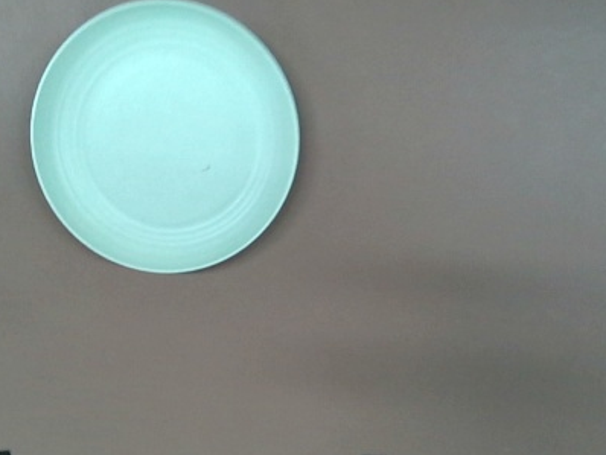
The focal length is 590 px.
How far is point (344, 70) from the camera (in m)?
0.501
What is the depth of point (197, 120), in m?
0.511
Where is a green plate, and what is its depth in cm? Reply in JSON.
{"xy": [163, 119], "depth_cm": 51.2}
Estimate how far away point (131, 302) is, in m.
0.556
